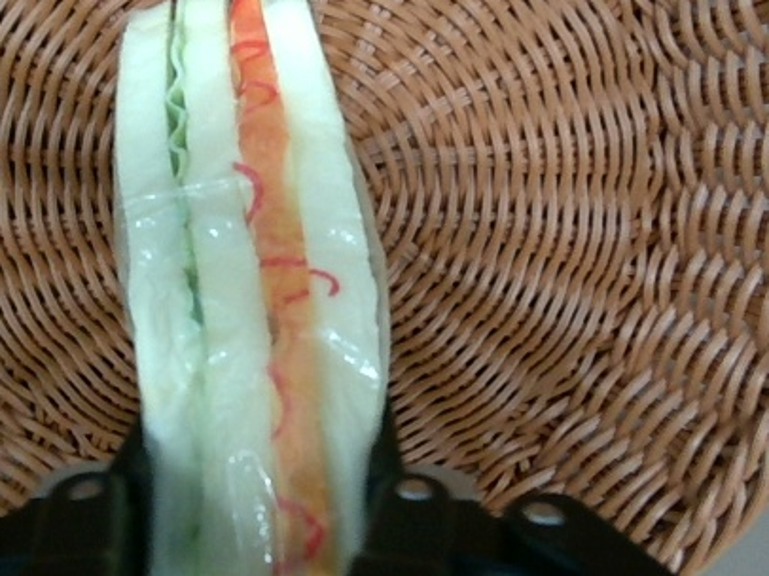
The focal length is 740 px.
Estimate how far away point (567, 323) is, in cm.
22.0
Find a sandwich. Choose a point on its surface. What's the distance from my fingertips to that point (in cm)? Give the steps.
Where the fingertips would meet: pixel (272, 429), depth ≈ 16.3 cm
Sandwich: pixel (249, 355), depth ≈ 13.9 cm
Forward = object depth − fingertip depth = 13.9 − 16.3 = -2.4 cm
Right of the fingertips ≈ -0.3 cm
Down from the fingertips ≈ -2.2 cm
Straight-line distance = √(forward² + right² + down²) = √((-2.4)² + (-0.3)² + (-2.2)²) = 3.3 cm
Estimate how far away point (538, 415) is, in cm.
23.0
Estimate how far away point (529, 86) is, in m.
0.206
